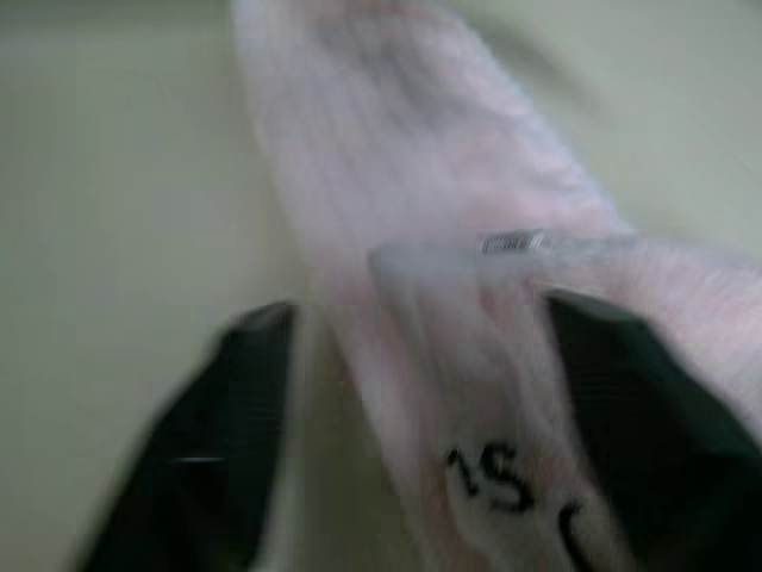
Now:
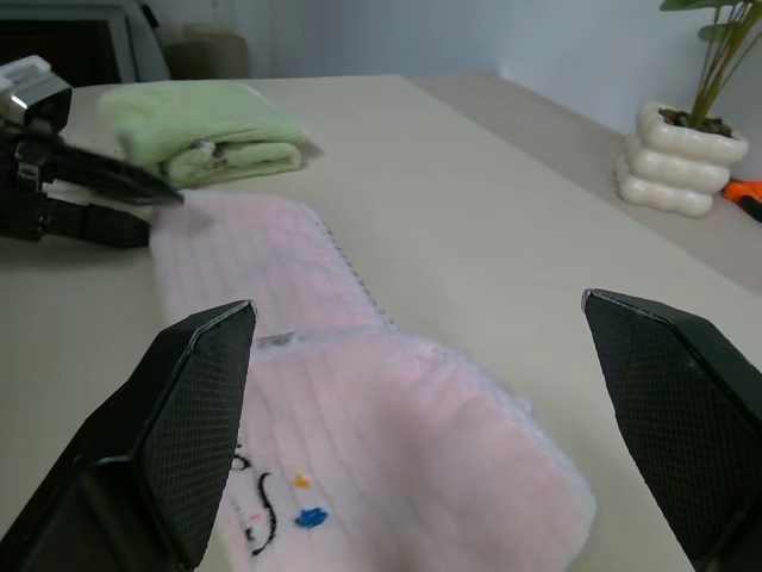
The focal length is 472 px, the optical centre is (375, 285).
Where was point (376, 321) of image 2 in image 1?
[628, 224]
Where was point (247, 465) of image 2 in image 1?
[503, 493]
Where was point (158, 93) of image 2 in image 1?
out of view
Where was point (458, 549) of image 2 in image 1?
out of view
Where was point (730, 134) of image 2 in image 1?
out of view
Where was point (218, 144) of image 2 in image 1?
out of view
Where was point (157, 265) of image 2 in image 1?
[259, 90]
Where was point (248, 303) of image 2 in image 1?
on the gripper
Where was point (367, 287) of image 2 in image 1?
[594, 165]
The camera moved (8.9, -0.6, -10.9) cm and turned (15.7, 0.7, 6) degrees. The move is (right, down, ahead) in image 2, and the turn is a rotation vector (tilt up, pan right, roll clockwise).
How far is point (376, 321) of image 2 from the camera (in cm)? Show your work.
Same point in image 1: (628, 224)
Lens distortion: small
Without the rotation = (628, 224) rotated by (-15.7, -0.7, -6) degrees = (618, 328)
Parallax in x = 618 - 376 = 242 px
Pixels from centre = 618 - 375 = 243 px
Depth = (focal length * move right - pixels from centre * move ahead) / parallax = (472 * 8.9 - 243 * (-10.9)) / 242 = (4200.8 - (-2648.7)) / 242 = 6849.5 / 242 = 28.3 cm
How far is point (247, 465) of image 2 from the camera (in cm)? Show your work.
Same point in image 1: (503, 493)
Lens distortion: small
Without the rotation = (503, 493) rotated by (-15.7, -0.7, -6) degrees = (551, 654)
Parallax in x = 551 - 247 = 304 px
Pixels from centre = 551 - 375 = 176 px
Depth = (focal length * move right - pixels from centre * move ahead) / parallax = (472 * 8.9 - 176 * (-10.9)) / 304 = (4200.8 - (-1918.4)) / 304 = 6119.2 / 304 = 20.1 cm
